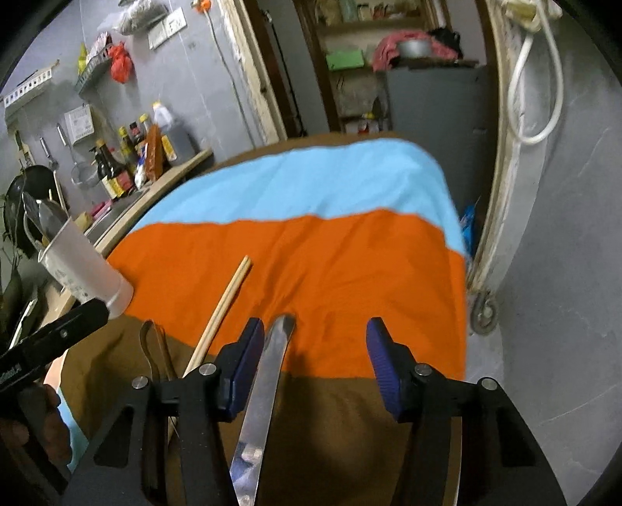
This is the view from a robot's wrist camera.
**Question:** What's the depth to the surface at (x=184, y=92) in metres? Number only.
**Answer:** 0.549

**Question:** Given the surface at (x=333, y=77) and the surface at (x=353, y=364), return the one closer to the camera.
**Answer:** surface at (x=353, y=364)

**Question:** What depth would a depth sensor at the camera report for the surface at (x=295, y=88) in metres? Number only.
**Answer:** 1.475

**Question:** How far off is the surface at (x=333, y=58) from whoever took this picture in metres? Number only.
**Answer:** 1.192

